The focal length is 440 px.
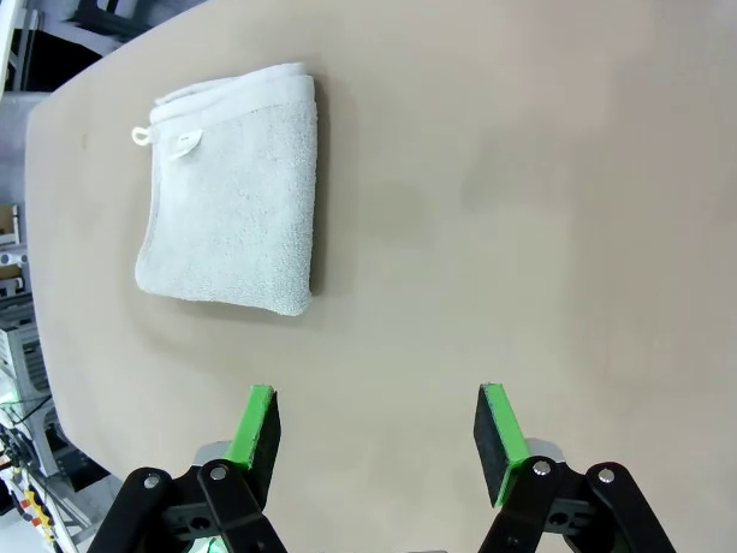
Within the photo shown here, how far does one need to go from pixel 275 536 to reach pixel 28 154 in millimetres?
773

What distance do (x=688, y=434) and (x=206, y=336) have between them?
40.0 centimetres

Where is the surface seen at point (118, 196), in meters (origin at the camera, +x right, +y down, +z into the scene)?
(-0.277, -0.090, 0.425)

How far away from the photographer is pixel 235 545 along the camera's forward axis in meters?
0.073

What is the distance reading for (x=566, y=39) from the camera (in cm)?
21.6

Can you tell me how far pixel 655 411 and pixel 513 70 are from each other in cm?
22.8

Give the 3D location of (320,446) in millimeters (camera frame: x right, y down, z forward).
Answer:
(-40, 142, 344)

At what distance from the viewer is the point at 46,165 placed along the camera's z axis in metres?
0.517

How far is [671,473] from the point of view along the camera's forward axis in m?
0.219

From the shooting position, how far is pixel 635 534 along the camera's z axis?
0.067 m

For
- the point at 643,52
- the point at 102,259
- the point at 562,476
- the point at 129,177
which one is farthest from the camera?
the point at 102,259

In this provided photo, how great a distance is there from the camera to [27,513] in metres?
1.315

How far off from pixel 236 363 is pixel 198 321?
0.056 meters

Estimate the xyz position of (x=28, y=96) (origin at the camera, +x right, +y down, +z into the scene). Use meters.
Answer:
(-0.999, -0.538, 0.923)

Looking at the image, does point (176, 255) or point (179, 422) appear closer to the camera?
point (176, 255)

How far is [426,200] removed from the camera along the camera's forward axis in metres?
0.273

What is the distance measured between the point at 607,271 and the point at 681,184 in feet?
0.227

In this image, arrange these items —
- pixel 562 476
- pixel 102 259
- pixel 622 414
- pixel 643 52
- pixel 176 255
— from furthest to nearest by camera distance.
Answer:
pixel 102 259
pixel 176 255
pixel 622 414
pixel 643 52
pixel 562 476

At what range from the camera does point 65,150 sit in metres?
0.481

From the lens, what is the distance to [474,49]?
24.3cm

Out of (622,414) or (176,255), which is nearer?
(622,414)

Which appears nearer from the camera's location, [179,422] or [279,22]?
[279,22]

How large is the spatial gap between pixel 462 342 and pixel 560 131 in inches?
5.71
